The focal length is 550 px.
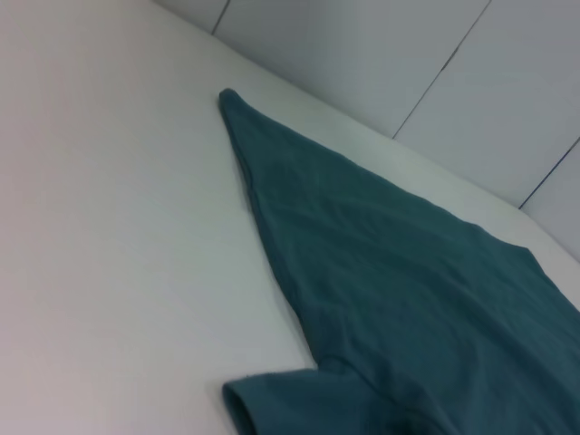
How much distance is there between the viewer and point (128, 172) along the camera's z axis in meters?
0.369

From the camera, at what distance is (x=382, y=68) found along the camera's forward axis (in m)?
1.007

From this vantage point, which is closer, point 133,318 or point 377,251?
point 133,318

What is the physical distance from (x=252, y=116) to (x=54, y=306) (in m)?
0.424

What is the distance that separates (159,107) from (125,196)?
0.189 metres

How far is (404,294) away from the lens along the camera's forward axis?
434 mm

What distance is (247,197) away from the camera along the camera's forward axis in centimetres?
44.6

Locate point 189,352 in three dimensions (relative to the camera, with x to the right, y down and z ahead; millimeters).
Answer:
(-43, 60, 253)

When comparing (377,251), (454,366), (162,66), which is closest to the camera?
(454,366)

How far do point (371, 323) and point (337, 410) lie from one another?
0.096 metres

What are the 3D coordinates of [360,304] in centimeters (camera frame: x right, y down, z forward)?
(5.0, 5.6, 36.9)

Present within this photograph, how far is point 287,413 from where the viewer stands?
24.6 cm

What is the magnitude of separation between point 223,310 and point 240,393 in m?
0.063

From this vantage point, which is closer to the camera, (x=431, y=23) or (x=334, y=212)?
(x=334, y=212)

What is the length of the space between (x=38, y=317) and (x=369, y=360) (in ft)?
0.574

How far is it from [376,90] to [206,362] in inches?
33.77

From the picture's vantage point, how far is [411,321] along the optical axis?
395 mm

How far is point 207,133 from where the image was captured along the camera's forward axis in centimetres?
51.9

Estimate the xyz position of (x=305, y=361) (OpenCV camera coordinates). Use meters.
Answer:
(0.011, 0.075, 0.295)

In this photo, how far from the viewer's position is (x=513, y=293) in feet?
2.001

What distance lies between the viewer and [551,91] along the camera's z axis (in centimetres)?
110.7

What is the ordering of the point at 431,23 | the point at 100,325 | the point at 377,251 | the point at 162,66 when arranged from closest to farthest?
the point at 100,325 → the point at 377,251 → the point at 162,66 → the point at 431,23

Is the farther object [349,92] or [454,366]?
[349,92]
